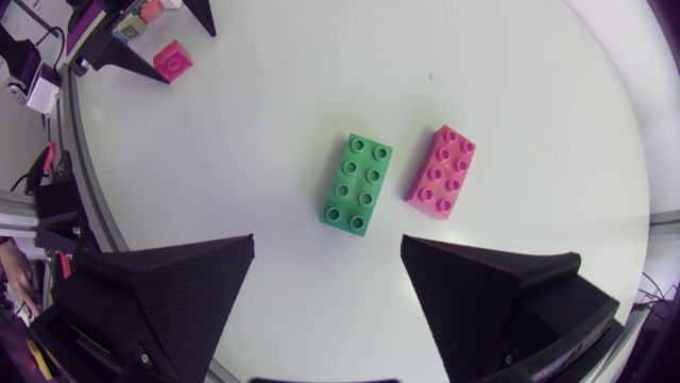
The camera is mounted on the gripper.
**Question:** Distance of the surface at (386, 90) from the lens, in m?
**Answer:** About 0.187 m.

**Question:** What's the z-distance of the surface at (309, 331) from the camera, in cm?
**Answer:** About 16.1 cm.

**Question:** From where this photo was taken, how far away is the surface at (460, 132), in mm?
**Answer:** About 181 mm.

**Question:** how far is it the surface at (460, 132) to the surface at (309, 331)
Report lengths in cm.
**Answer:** About 20.2 cm.

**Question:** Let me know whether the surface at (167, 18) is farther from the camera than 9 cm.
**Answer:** Yep.

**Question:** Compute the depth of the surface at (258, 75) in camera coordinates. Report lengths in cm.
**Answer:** About 19.3 cm.

